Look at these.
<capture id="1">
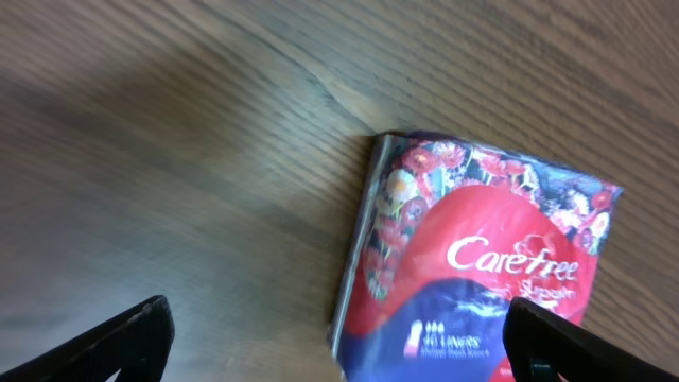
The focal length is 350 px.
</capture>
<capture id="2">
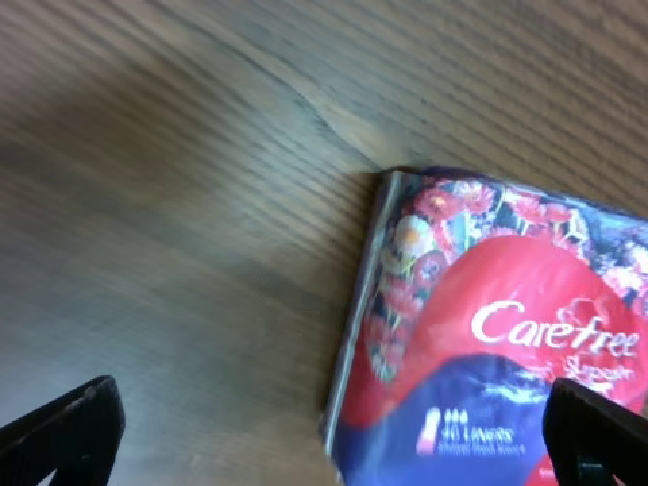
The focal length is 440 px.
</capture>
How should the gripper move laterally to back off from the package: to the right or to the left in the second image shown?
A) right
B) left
B
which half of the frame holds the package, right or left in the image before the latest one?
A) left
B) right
B
